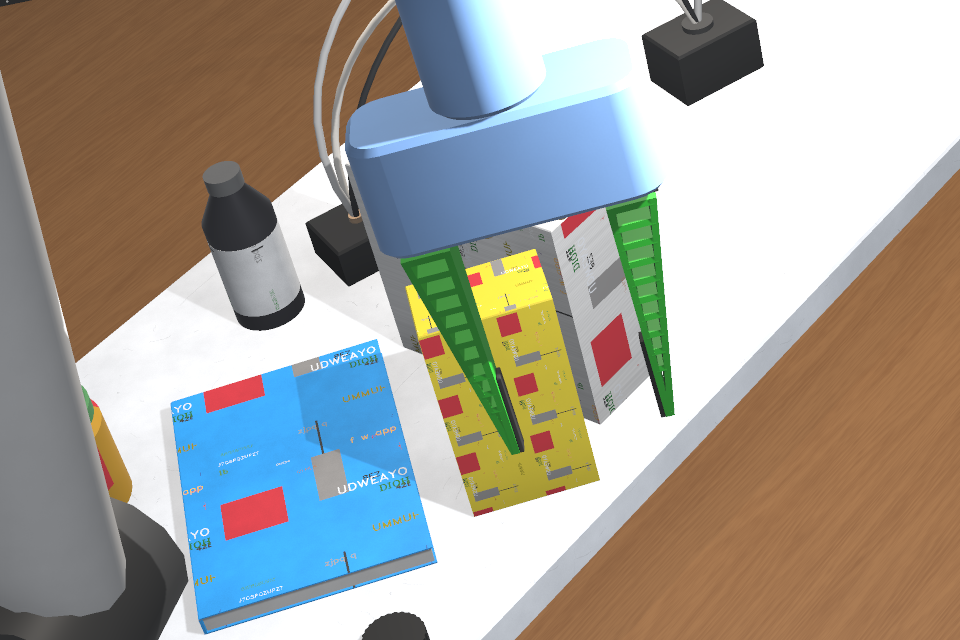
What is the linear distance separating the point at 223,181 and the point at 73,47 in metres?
2.57

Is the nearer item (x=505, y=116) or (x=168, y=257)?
(x=505, y=116)

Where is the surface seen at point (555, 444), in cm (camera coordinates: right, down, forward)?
(5.2, 8.6, 148.2)

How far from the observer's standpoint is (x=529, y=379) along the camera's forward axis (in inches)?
56.86

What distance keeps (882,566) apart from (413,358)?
1.14 metres

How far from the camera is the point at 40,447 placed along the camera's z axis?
1.13 meters

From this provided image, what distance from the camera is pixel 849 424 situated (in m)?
2.83

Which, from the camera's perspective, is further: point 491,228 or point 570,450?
point 570,450

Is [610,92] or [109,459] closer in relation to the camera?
[610,92]

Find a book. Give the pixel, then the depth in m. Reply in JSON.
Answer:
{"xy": [297, 487], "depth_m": 1.552}

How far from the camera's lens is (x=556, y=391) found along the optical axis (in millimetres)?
1454

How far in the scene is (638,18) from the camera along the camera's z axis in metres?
1.98

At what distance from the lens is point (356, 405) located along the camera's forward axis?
161.0cm

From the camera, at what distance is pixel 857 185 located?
1.71 metres

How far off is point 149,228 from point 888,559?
1.48 metres

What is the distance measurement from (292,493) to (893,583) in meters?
1.24

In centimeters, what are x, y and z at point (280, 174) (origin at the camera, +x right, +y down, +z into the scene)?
(-33.5, -24.5, 361.4)

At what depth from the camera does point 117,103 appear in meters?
3.92
